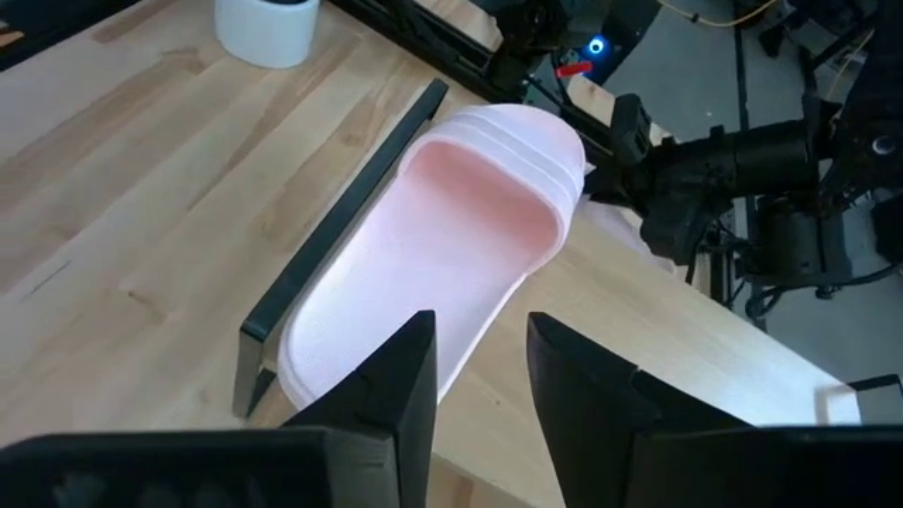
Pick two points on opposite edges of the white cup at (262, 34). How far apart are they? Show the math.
Physical span: about 9.8 cm
Opposite edges: (216, 34), (313, 34)
Apparent span = 313 - 216 = 97 px
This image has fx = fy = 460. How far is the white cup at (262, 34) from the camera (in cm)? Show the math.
Distance = focal length * physical span / apparent span = 460 * 9.8 / 97 = 46.5 cm
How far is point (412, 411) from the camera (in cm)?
7.1
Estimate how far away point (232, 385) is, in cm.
33.0
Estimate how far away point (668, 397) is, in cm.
6.4
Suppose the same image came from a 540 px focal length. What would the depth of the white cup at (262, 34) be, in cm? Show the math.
Distance = focal length * physical span / apparent span = 540 * 9.8 / 97 = 54.6 cm
